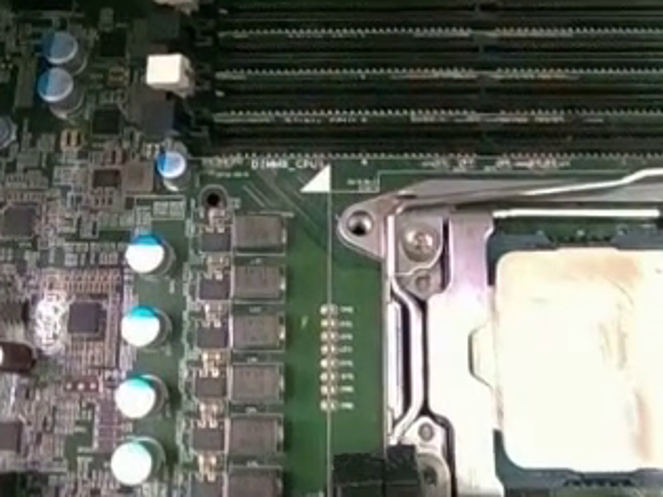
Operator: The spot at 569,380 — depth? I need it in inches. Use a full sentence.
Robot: The spot at 569,380 lies at roughly 6.6 inches from the camera.
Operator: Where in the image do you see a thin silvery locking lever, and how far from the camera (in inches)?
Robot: 645,177, 7.1 inches
